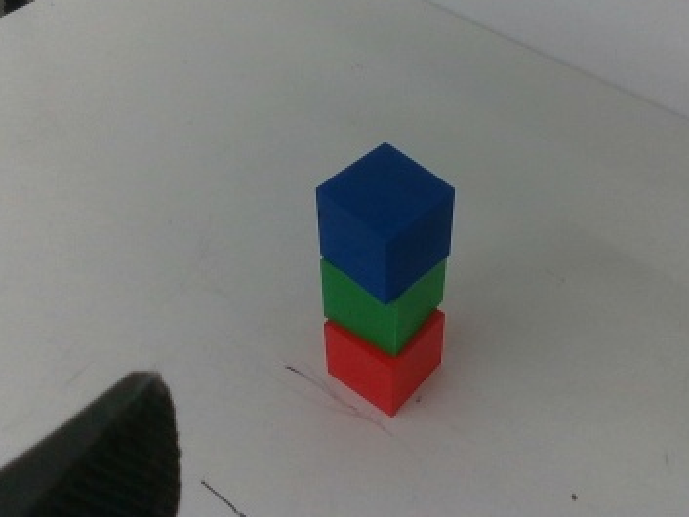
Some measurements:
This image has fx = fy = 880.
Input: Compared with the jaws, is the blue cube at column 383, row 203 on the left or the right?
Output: Left for the blue cube at column 383, row 203.
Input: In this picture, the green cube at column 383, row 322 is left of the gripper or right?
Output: From what I can see, left.
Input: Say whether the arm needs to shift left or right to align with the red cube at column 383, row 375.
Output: From what I can see, left.
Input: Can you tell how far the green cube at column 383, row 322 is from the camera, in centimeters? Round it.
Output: That's 46 centimeters.
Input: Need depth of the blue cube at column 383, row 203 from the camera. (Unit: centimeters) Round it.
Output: Maybe 42 centimeters.
